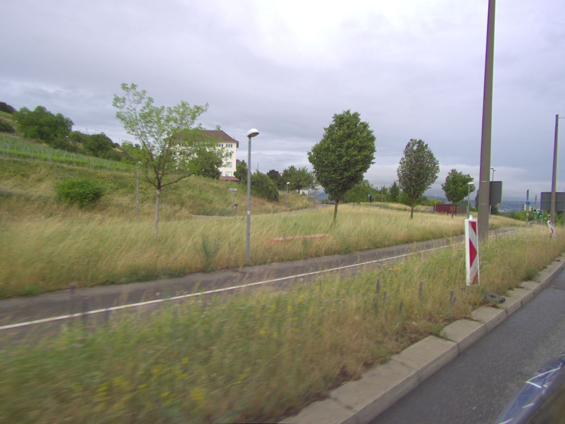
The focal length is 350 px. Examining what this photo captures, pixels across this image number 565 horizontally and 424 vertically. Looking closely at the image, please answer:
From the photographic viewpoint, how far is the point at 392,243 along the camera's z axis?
18.2 metres

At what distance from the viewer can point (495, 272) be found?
6853 mm

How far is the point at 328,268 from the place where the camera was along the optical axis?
36.7 ft

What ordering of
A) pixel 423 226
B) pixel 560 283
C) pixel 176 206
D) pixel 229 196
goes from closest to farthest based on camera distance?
pixel 560 283, pixel 423 226, pixel 176 206, pixel 229 196

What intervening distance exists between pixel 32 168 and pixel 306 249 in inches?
1099

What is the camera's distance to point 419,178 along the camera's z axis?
31.4 m

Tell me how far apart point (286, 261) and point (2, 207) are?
16900mm

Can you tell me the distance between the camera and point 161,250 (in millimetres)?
9891

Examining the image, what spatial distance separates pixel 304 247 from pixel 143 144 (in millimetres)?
6885

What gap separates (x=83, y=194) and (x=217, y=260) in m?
16.7

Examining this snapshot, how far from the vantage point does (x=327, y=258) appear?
13.0 metres

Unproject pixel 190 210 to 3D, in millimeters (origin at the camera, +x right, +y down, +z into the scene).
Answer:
(-9056, -117, 33795)

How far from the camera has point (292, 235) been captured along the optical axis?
14604mm

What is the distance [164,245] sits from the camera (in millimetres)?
11076

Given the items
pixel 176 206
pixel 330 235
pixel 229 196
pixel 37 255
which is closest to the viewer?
pixel 37 255

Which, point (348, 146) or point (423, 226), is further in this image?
point (423, 226)

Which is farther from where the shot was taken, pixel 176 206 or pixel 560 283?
pixel 176 206

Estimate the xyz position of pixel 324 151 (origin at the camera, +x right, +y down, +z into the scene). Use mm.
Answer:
(2461, -3443, 20882)

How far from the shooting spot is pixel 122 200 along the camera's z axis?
3006 centimetres

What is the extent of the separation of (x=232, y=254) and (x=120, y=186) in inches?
1027

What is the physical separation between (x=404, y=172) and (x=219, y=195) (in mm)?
20092

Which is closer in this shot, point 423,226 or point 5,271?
point 5,271

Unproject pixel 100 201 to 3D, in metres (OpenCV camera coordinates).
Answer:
(-13.03, -0.71, 24.14)
